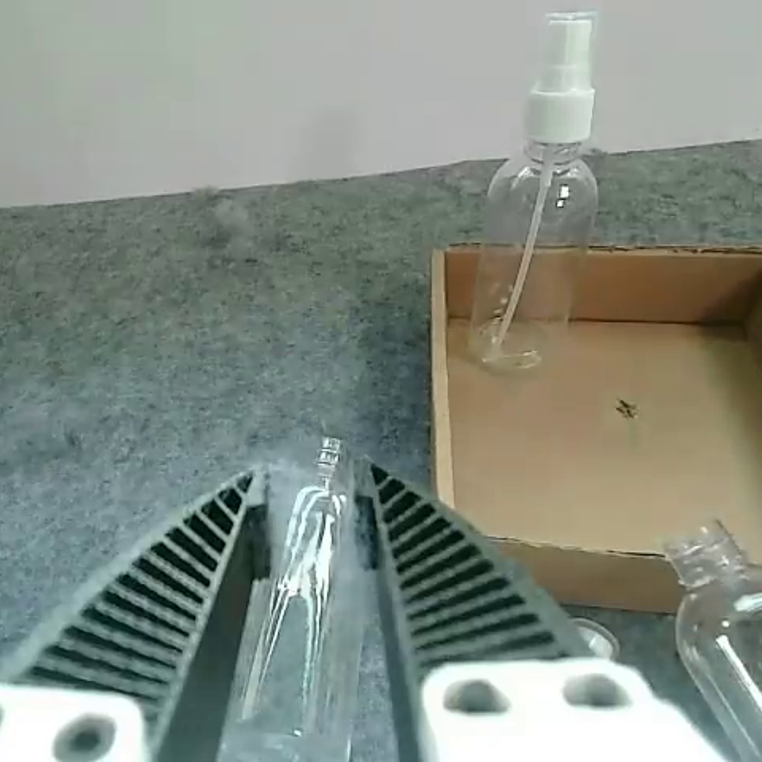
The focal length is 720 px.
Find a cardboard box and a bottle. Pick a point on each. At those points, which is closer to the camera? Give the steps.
Cardboard box: pixel (662, 424), depth ≈ 29.7 cm
Bottle: pixel (542, 194), depth ≈ 26.8 cm
Compare the depths: 26.8 < 29.7
Answer: bottle
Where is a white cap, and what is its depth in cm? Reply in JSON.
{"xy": [559, 102], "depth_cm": 24.5}
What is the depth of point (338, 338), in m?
0.348
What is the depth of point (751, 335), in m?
0.325
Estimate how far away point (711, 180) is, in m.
0.420
